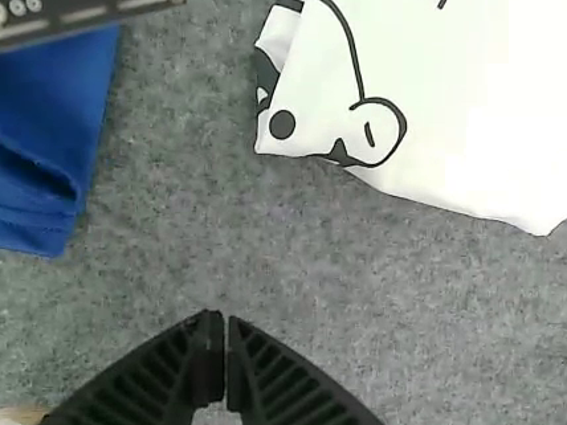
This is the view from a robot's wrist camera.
> Depth of the spot at x=244, y=220 from the viewer? Give it in cm.
25.5 centimeters
> Say the depth of the blue shirt at pixel x=15, y=166. Give it in cm.
21.5 centimeters
> How much distance separates the camera from the white shirt at pixel x=493, y=61? Give it in cm.
24.2 centimeters
> Camera-to-spot at x=86, y=135 range? Give it in cm.
22.2 centimeters
> the depth at the spot at x=155, y=424? Give it in cm.
9.3 centimeters
> Work out how far the spot at x=221, y=421 is from the camera's viewpoint. Give it in cm.
26.6 centimeters
> Distance between the blue shirt at pixel x=15, y=166 and the white shirt at pixel x=493, y=61 please
Give it in cm.
18.7 centimeters
